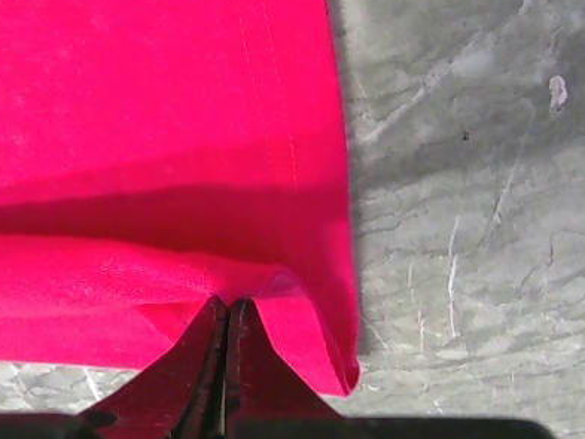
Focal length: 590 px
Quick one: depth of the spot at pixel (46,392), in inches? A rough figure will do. 11
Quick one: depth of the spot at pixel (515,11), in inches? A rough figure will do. 5
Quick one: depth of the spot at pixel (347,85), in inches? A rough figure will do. 5
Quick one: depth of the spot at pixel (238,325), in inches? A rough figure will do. 5
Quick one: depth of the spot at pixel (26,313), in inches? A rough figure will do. 8
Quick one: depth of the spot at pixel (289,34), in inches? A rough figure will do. 5
